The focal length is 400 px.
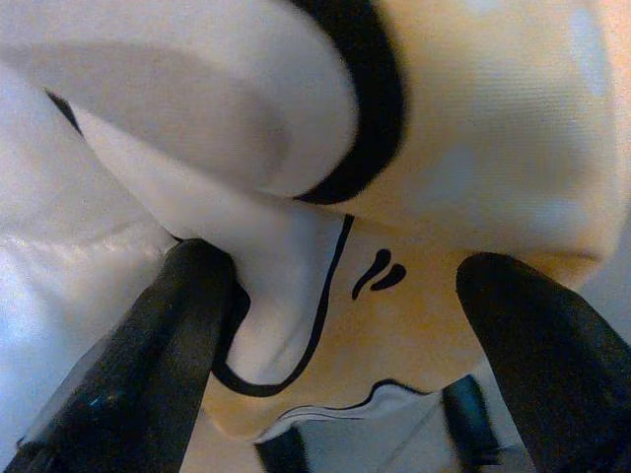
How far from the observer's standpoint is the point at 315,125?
0.193ft

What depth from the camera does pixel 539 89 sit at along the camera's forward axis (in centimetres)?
6.2

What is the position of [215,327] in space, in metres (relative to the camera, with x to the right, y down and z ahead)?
(-0.023, 0.020, 0.089)

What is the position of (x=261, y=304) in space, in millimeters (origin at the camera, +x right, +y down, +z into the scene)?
(-14, 17, 100)

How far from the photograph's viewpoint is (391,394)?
154mm

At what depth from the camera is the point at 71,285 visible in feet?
0.323

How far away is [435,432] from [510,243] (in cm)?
58.3

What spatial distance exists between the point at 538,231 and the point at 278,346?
69mm

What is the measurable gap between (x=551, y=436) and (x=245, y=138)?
0.232 ft

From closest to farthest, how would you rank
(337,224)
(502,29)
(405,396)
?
(502,29)
(337,224)
(405,396)

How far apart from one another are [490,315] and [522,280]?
12 millimetres

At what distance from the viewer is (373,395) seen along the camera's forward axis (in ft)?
0.503

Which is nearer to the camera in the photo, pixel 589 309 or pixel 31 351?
pixel 589 309

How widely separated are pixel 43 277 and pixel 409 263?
0.306 ft

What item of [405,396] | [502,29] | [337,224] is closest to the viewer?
[502,29]

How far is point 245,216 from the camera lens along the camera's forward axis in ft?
0.254

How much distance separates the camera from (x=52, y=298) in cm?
9.8

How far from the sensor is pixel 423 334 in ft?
0.423

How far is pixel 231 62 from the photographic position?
0.053m

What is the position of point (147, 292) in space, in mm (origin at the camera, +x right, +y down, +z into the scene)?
(-32, 10, 73)

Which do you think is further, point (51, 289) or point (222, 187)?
point (51, 289)

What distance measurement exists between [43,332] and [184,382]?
2.01 inches
